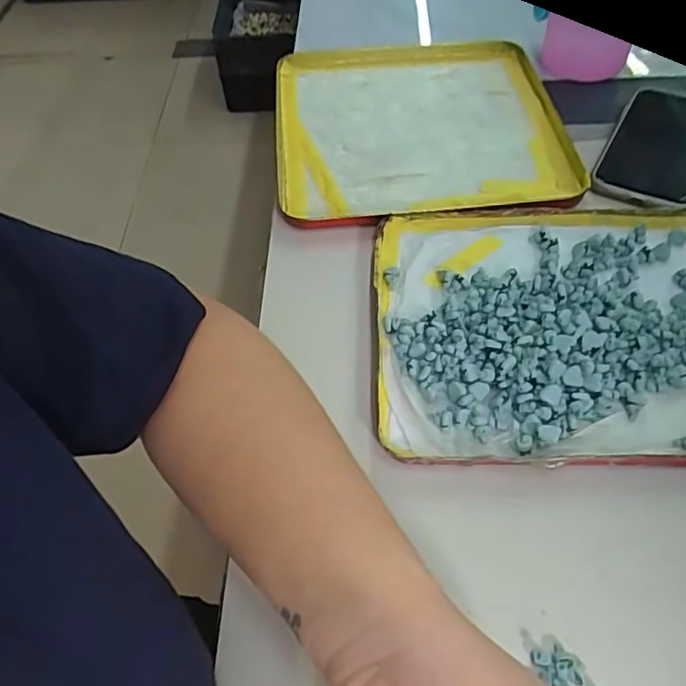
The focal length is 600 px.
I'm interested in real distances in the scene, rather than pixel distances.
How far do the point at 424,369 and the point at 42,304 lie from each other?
0.21 m

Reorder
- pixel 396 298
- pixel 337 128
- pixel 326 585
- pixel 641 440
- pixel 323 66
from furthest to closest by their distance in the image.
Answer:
pixel 323 66
pixel 337 128
pixel 396 298
pixel 641 440
pixel 326 585

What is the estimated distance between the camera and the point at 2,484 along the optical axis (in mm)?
199

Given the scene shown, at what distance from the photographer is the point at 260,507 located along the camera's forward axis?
10.39 inches

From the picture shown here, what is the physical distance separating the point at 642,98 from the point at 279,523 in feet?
1.71

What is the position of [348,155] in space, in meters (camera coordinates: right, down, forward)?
(0.005, -0.167, 0.534)

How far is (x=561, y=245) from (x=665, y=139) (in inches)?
6.22

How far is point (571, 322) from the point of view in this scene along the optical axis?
371 mm

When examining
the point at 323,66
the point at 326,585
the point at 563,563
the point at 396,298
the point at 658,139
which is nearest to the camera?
the point at 326,585

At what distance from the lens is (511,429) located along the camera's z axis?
34.4 centimetres

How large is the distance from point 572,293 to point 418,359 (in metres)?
0.12

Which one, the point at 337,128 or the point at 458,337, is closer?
the point at 458,337

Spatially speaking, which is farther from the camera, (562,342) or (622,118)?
(622,118)

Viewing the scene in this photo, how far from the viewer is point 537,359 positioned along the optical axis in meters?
0.36

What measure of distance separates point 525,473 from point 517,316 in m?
0.10

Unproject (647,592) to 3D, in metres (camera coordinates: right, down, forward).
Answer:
(0.148, 0.121, 0.292)

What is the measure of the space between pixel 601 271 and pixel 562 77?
11.14 inches

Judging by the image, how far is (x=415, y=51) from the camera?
632 millimetres

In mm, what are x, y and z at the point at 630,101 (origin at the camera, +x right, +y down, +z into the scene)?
(265, -223, 554)

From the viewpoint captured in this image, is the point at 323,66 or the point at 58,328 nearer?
the point at 58,328

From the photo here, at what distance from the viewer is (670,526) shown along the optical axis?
30.8 cm

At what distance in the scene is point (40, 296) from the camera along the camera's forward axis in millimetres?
237

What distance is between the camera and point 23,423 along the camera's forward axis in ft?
0.72
